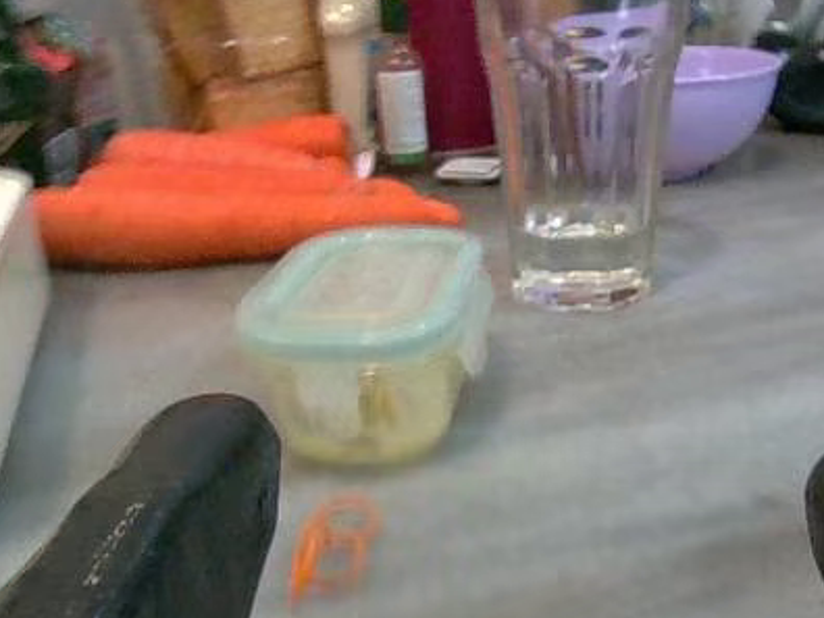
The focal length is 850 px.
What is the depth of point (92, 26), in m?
0.525
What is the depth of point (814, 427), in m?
0.247
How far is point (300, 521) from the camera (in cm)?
21.9
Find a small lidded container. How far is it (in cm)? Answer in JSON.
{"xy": [369, 340], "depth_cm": 21.9}
